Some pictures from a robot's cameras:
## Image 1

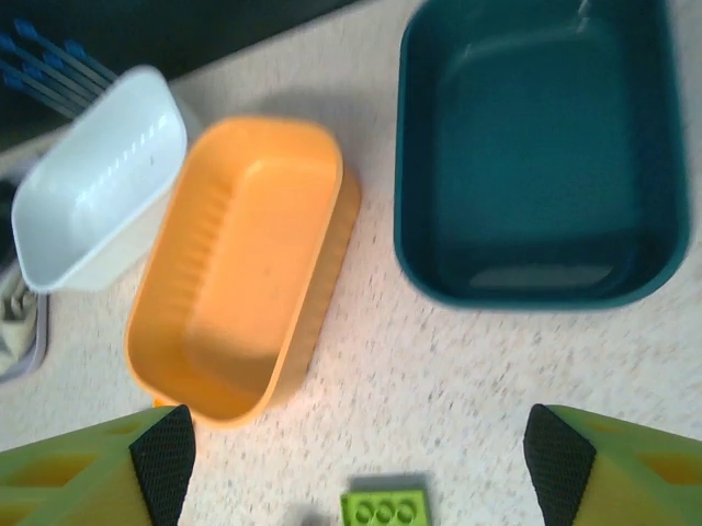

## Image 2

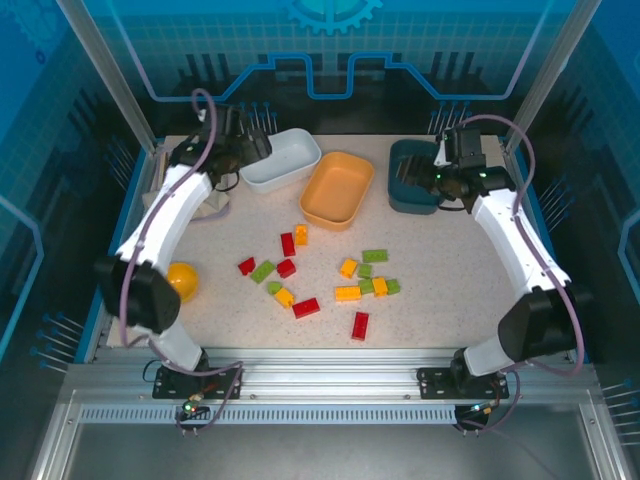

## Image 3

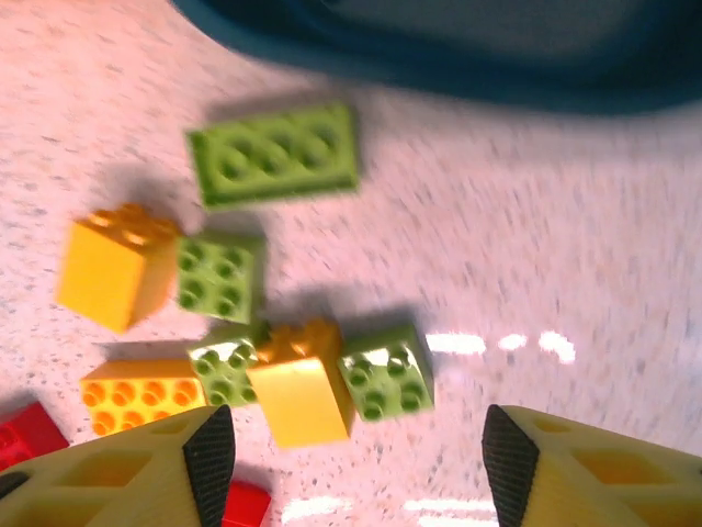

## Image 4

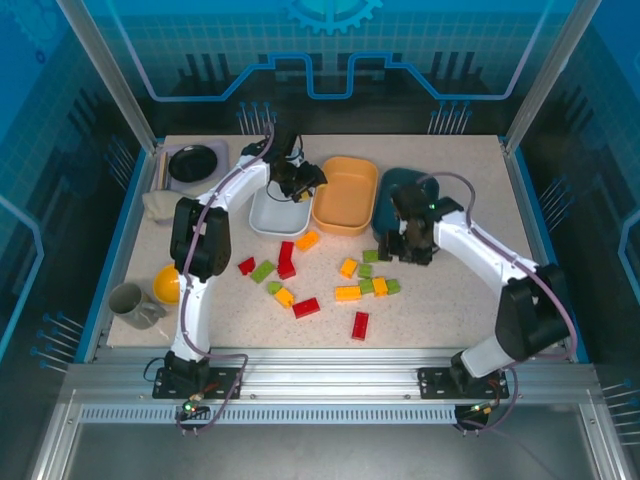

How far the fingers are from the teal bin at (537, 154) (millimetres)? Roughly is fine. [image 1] 292
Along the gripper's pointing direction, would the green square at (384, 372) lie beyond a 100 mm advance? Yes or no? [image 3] No
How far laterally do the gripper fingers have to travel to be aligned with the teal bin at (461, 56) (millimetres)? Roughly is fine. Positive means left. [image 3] -36
